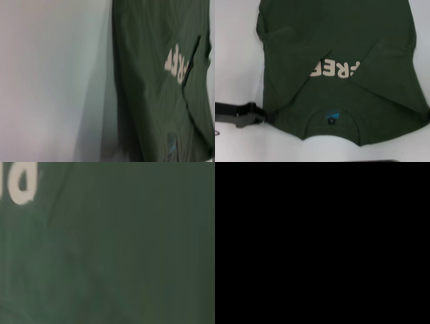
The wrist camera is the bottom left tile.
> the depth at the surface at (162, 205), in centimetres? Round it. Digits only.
23
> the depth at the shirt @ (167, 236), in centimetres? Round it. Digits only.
23
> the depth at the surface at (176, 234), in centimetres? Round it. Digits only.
22
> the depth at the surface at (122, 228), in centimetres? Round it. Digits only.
25
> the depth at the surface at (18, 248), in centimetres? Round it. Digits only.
33
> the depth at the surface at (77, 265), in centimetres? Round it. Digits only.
28
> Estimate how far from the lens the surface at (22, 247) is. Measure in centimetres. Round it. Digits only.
32
